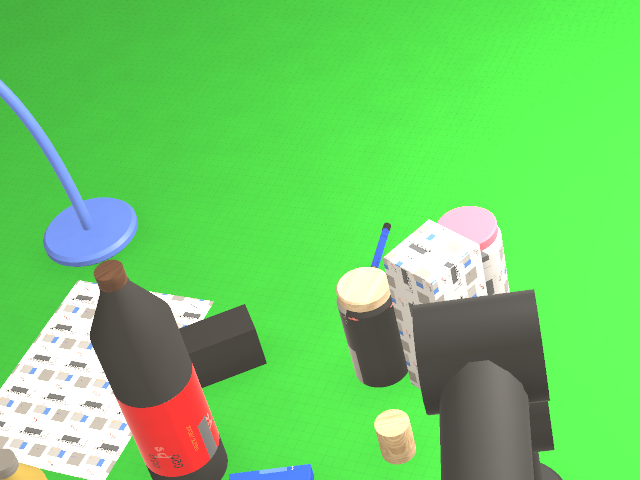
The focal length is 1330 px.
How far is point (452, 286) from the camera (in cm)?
138.9
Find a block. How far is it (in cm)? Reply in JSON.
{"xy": [223, 345], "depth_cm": 156.9}
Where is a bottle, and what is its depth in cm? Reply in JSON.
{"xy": [154, 380], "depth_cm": 135.5}
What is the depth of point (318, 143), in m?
1.917
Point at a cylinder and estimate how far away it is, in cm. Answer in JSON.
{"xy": [395, 436], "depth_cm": 142.4}
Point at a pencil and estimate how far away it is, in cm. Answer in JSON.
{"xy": [381, 245], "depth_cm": 171.2}
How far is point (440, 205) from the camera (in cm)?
176.2
